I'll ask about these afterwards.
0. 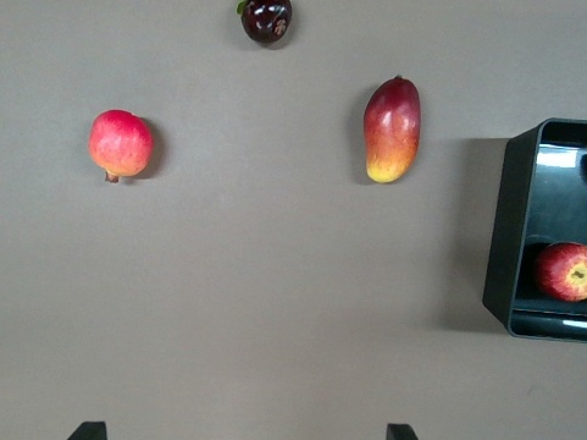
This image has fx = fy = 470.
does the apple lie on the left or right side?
Right
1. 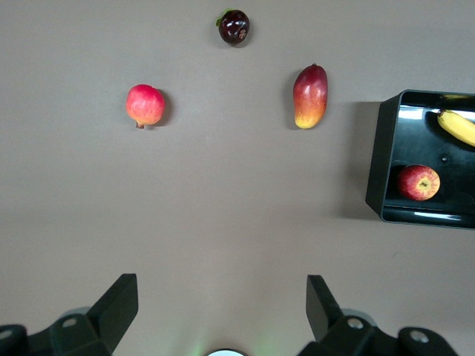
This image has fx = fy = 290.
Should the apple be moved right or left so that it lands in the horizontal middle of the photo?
Left
